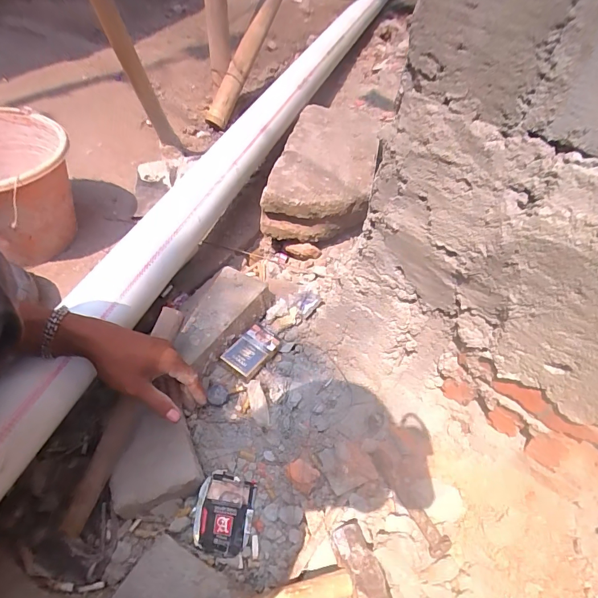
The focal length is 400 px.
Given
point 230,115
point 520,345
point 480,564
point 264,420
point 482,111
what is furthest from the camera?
point 230,115

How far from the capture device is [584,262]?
1.003ft

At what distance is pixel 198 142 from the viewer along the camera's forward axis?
1044 mm

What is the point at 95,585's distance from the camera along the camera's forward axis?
45.9 cm

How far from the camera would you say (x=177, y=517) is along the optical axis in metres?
0.51

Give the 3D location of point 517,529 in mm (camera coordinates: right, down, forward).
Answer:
(270, 284, 497)

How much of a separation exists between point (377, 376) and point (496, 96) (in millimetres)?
407

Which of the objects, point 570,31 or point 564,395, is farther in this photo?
point 564,395

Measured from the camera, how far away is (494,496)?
52.2 centimetres

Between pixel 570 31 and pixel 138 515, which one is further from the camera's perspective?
pixel 138 515

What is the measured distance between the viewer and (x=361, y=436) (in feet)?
1.84

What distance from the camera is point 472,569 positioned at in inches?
18.81

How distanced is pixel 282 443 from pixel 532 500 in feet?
1.09

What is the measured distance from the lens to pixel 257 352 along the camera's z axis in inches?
25.93

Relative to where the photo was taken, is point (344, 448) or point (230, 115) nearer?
point (344, 448)

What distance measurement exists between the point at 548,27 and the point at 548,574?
559mm

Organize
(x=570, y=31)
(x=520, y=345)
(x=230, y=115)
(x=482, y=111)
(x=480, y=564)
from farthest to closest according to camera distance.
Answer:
(x=230, y=115), (x=480, y=564), (x=520, y=345), (x=482, y=111), (x=570, y=31)

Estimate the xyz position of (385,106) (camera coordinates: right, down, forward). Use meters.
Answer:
(0.224, -0.496, 1.041)

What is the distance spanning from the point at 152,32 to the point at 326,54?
114.0 cm

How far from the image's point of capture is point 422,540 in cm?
50.0

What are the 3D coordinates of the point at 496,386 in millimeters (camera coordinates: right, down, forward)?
(228, 101, 465)

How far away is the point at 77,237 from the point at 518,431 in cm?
82.4

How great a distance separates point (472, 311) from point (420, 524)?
10.84 inches
